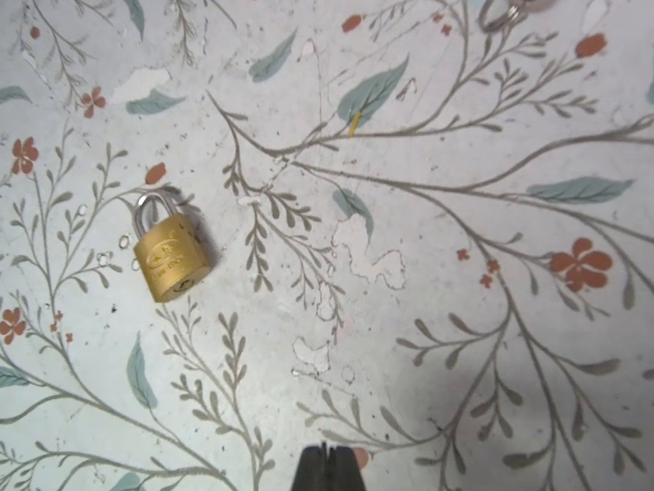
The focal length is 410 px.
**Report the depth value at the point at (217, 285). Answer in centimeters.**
It's 15.9cm away.

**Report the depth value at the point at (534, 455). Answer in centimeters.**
It's 11.8cm away.

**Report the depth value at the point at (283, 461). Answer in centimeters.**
It's 14.1cm away.

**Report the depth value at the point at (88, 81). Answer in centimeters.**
It's 19.6cm away.

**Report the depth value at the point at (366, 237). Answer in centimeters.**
It's 14.3cm away.

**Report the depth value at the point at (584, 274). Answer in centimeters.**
It's 12.1cm away.

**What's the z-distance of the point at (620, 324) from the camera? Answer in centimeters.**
About 11.6cm from the camera.

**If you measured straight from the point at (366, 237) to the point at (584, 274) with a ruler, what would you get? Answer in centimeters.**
6.8cm or so.

